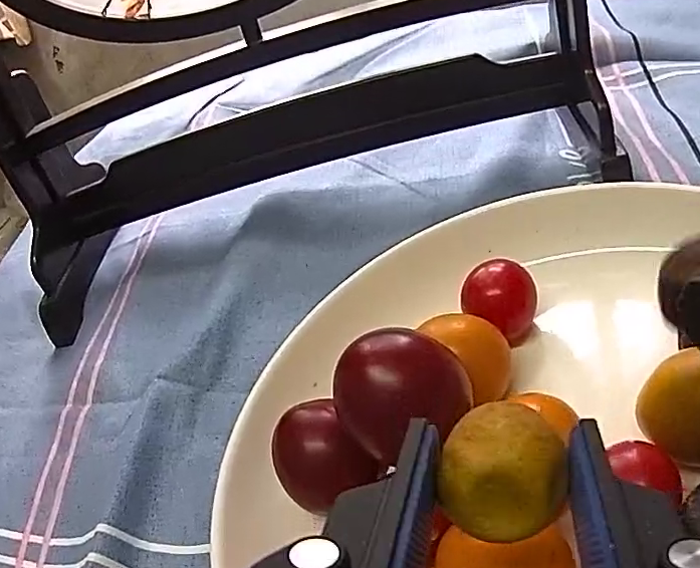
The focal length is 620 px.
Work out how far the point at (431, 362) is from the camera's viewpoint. It's about 17.2 centimeters away.
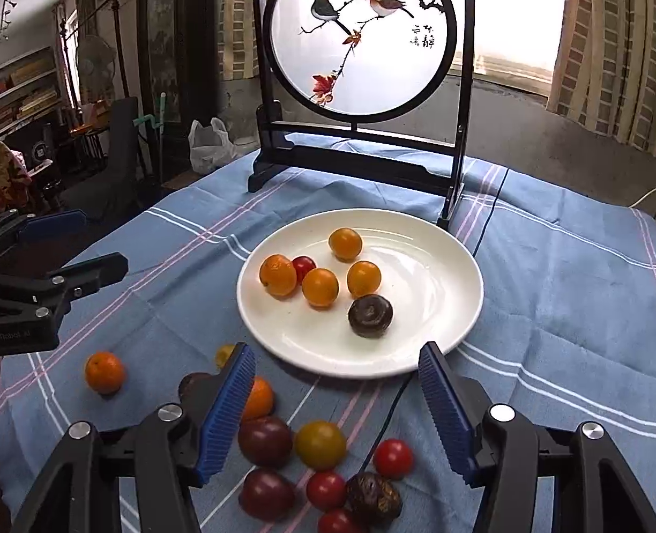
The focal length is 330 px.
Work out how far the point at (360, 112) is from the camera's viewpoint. It's about 46.8 centimeters away.
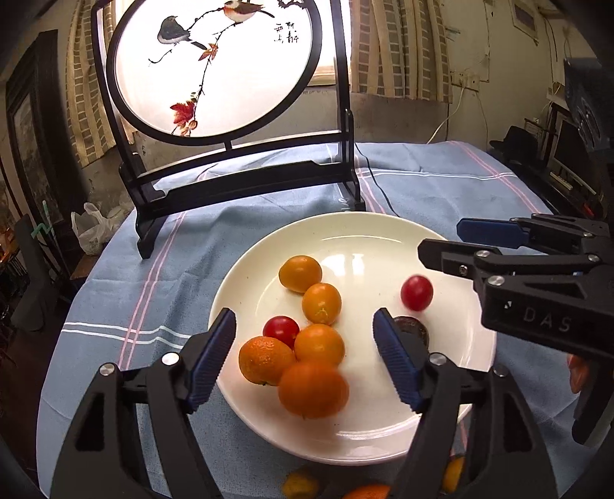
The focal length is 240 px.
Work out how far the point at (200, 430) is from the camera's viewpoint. It's about 14.0 centimeters away.
